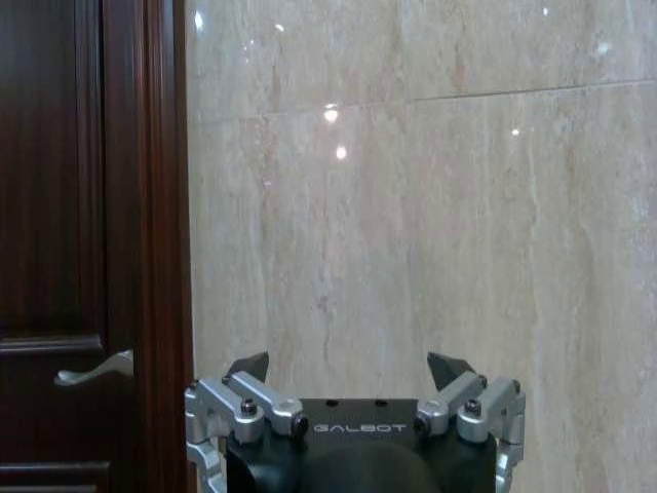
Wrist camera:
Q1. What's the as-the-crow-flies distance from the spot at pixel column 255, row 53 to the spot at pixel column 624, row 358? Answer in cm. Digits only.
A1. 46

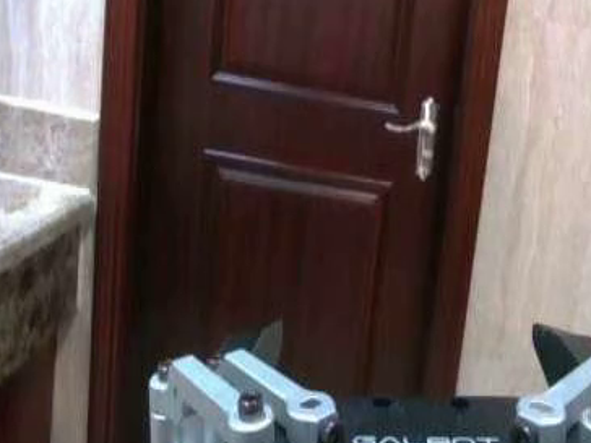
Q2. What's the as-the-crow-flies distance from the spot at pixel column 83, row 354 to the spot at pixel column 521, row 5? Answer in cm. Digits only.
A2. 110

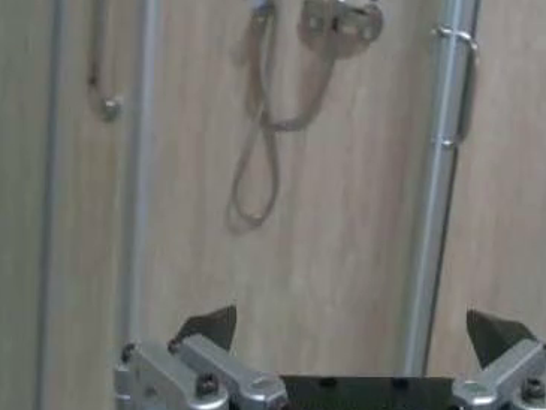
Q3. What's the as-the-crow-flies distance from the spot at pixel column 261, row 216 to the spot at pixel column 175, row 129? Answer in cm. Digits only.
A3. 27

